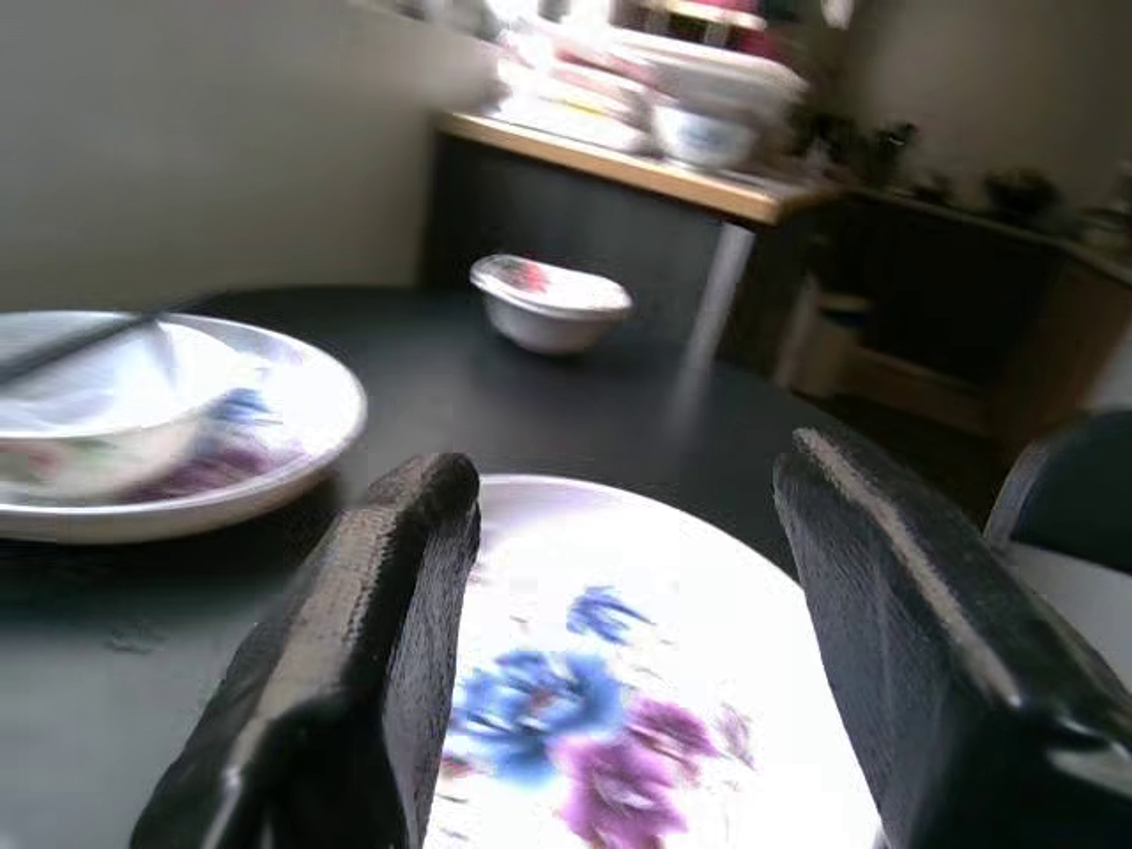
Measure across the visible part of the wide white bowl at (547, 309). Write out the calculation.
Physical size ≈ 13.2 cm
Edges: (484, 295), (614, 325)
Apparent size = √((614 - 484)² + (325 - 295)²) = 133 px
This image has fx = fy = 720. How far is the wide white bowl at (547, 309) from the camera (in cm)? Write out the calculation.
Distance = focal length × physical size / apparent size = 720 × 13.2 / 133 = 71.5 cm
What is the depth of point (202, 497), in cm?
29.1
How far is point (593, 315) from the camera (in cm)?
67.4
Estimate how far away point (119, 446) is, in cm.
30.1
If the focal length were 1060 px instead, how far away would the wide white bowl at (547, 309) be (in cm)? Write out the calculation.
Distance = focal length × physical size / apparent size = 1060 × 13.2 / 133 = 105.2 cm
